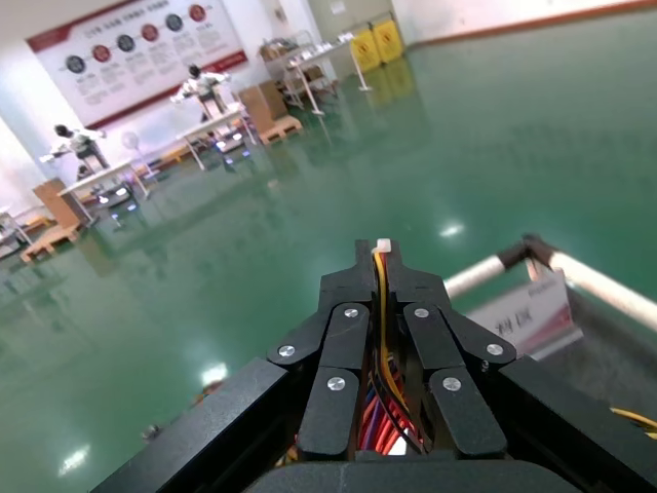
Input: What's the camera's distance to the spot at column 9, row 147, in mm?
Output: 6137 mm
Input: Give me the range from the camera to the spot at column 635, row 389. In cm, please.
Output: 50.5 cm
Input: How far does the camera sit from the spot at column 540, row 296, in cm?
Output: 58.0 cm
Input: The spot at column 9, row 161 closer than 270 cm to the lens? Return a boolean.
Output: False
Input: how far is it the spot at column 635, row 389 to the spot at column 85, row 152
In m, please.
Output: 7.135 m
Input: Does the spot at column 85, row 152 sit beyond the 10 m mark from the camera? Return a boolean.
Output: False
